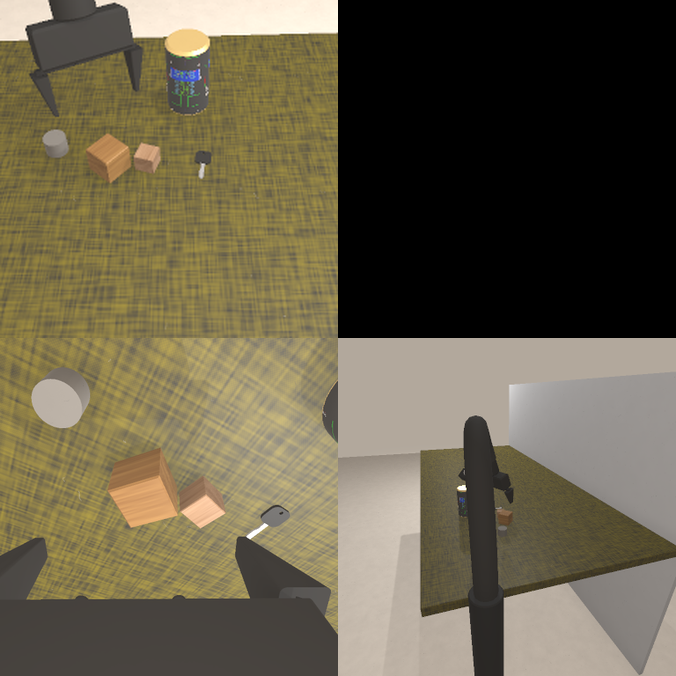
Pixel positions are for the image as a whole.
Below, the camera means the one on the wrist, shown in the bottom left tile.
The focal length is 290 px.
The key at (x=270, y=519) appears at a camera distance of 29.3cm.
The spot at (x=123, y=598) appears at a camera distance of 39.7cm.
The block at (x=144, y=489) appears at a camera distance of 21.8cm.
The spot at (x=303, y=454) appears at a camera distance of 24.8cm.
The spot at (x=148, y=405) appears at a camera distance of 22.0cm.
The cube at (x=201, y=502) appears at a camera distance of 24.6cm.
